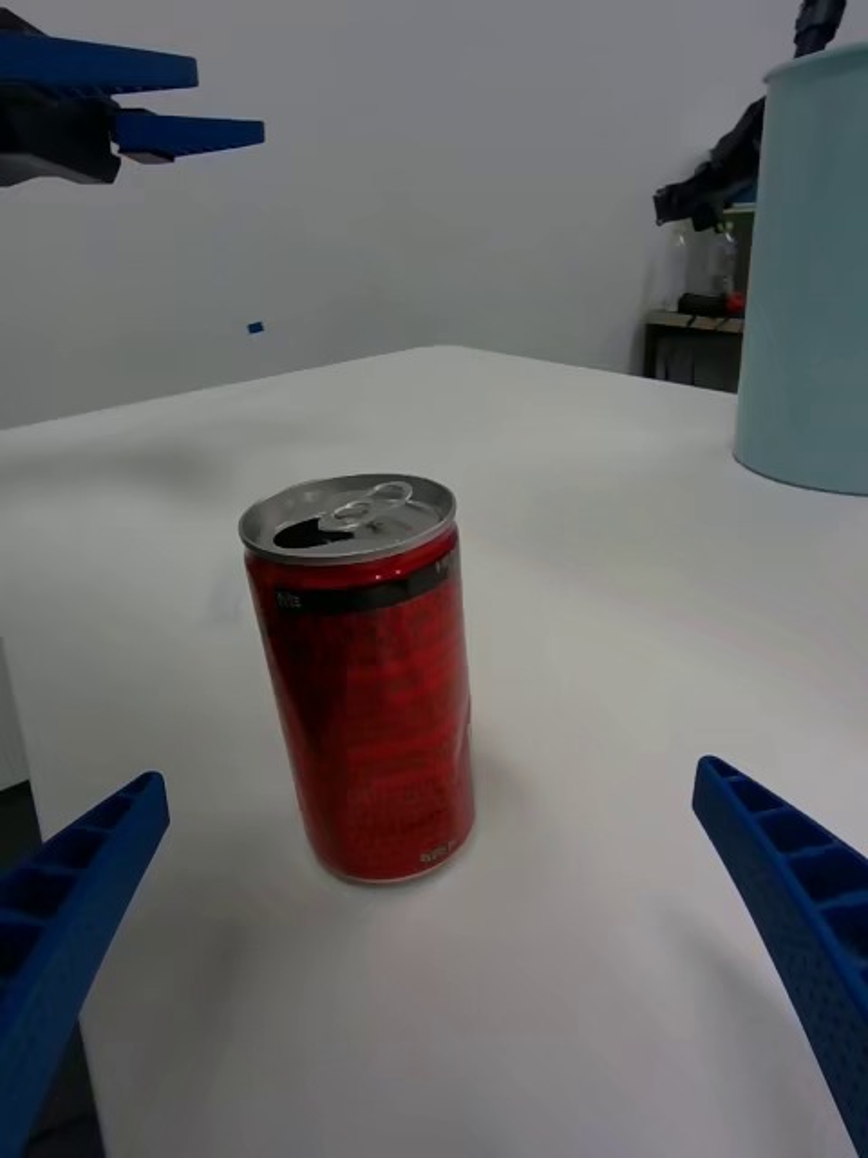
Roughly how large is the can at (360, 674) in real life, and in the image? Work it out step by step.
Real span ≈ 11.0 cm
Edges: (343, 476), (379, 882)
Span in pixels = sqrt((379 - 343)^2 + (882 - 476)^2) = 408 px
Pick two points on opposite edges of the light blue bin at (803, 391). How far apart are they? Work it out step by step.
Real span ≈ 22.2 cm
Edges: (801, 60), (801, 485)
Span in pixels = 485 - 60 = 425 px
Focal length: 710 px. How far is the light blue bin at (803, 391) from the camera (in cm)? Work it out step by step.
Depth = focal length * real span / span in pixels = 710 * 22.2 / 425 = 37.1 cm
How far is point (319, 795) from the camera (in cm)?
18.5
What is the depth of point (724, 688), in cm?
26.4
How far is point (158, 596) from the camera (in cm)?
37.0
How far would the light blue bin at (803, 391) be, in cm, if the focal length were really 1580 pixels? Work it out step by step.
Depth = focal length * real span / span in pixels = 1580 * 22.2 / 425 = 82.5 cm
